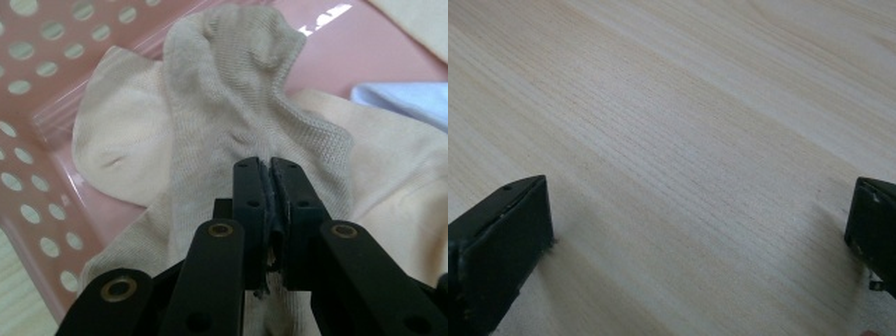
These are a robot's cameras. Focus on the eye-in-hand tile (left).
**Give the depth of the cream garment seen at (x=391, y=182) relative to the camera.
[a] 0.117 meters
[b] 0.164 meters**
a

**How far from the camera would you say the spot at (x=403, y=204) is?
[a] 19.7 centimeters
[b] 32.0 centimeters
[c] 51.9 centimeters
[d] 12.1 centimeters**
d

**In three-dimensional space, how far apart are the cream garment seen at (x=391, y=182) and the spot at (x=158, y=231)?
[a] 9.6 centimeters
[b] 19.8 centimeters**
a

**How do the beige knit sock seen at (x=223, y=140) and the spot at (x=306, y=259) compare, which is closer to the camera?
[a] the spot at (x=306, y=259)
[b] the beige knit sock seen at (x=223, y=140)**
a

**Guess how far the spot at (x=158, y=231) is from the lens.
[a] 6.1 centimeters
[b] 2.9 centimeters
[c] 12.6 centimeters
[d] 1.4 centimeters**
c

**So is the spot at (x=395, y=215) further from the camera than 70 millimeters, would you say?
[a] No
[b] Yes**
b

